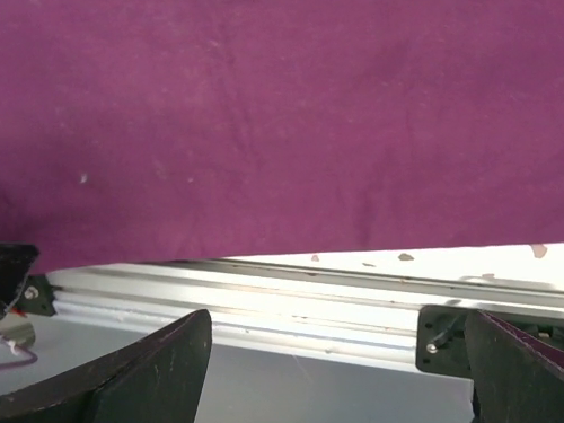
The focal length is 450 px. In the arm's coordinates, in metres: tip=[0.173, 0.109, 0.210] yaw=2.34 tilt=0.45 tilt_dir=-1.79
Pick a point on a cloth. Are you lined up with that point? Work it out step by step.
Cloth: at (156, 123)
Going straight down, the gripper lands at: (412, 159)
Error right in the image ≈ -0.208 m
Error up in the image ≈ 0.016 m
Image right, in the arm's axes = (cos(yaw), sin(yaw)) = (cos(2.34), sin(2.34)) = (-0.696, 0.718)
Image up, in the arm's axes = (-sin(yaw), cos(yaw)) = (-0.718, -0.696)
Move = error right × image right + error up × image up = -0.208 × (-0.696, 0.718) + 0.016 × (-0.718, -0.696) = (0.133, -0.160) m
Target = tip + move = (0.173, 0.109) + (0.133, -0.160) = (0.306, -0.051) m
Length of the move = √(0.133² + (-0.160)²) = 0.208 m
Lined up (within 0.02 m)? 0.208 ≥ 0.02, so no
